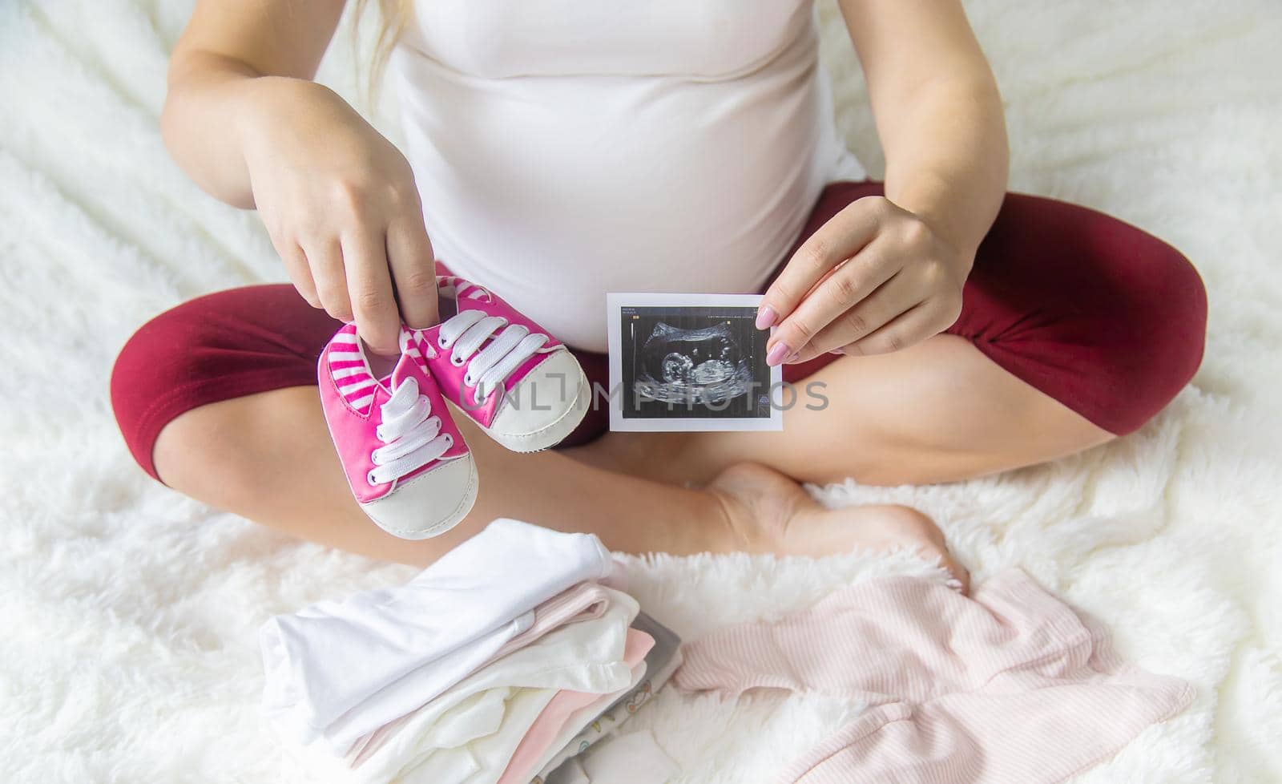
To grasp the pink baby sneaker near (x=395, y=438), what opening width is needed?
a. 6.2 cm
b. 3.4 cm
a. 6.2 cm
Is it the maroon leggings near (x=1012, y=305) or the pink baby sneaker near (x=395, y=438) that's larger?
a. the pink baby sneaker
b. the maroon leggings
b. the maroon leggings
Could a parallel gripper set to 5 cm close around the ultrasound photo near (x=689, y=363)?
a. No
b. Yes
a. No
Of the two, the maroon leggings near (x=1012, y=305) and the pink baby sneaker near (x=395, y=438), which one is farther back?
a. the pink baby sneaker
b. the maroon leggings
b. the maroon leggings
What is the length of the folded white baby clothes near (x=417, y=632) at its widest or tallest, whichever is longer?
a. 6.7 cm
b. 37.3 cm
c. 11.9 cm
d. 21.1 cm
d. 21.1 cm
